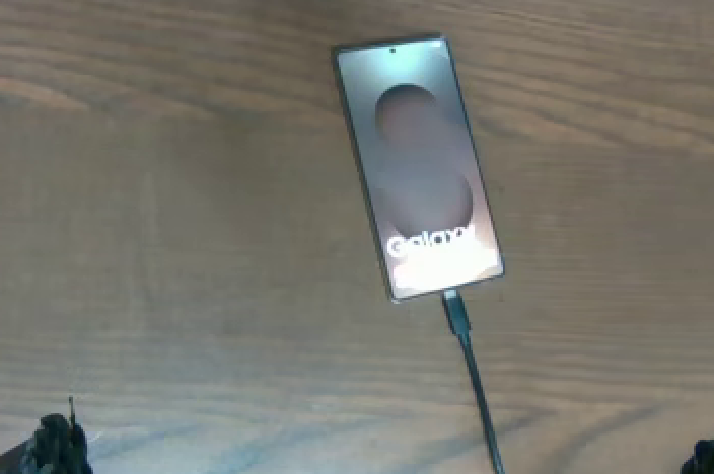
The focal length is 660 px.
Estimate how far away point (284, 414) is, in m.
0.38
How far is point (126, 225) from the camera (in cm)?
37.9
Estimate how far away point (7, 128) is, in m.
0.37
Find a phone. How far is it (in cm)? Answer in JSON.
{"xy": [398, 82], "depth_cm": 42.3}
